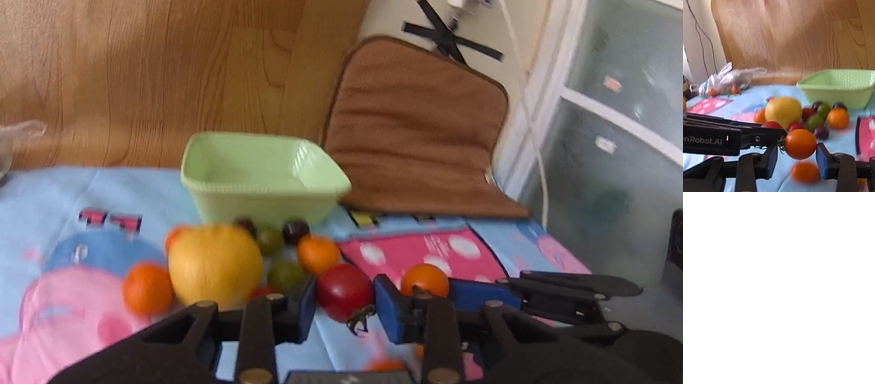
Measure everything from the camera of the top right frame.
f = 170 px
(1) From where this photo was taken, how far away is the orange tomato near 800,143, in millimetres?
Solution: Roughly 127 mm from the viewpoint.
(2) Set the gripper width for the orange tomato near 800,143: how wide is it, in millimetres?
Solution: roughly 25 mm
